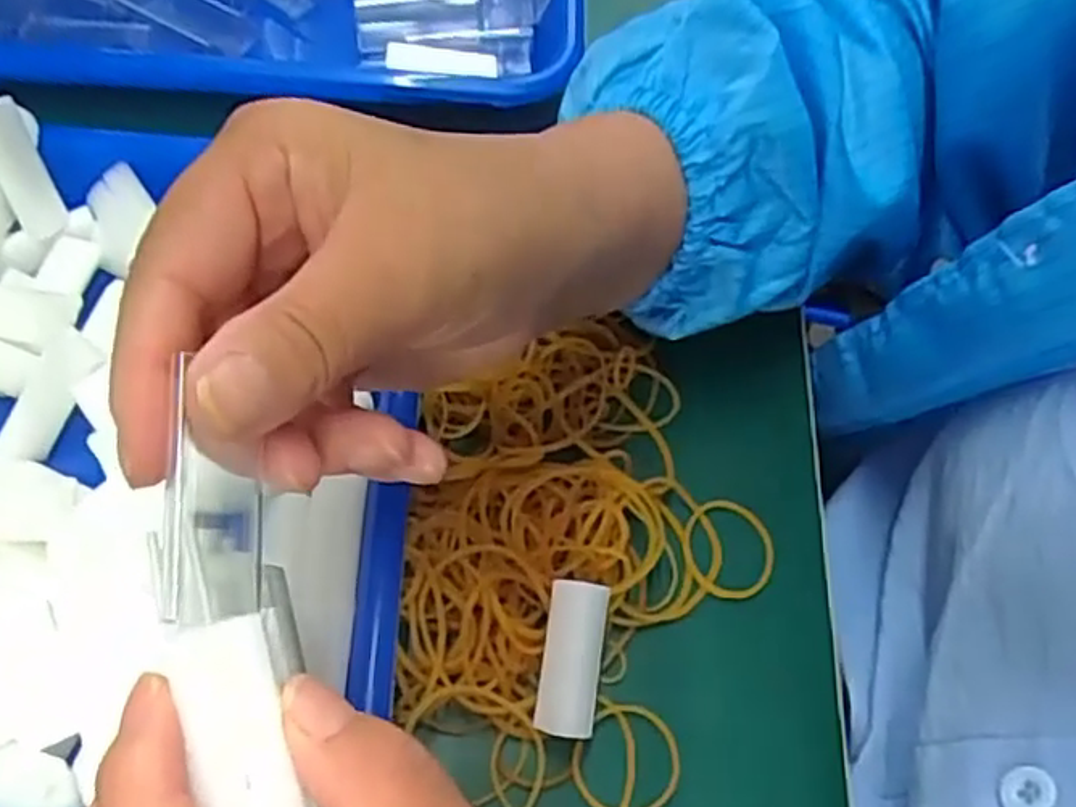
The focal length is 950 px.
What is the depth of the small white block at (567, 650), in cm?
28.9
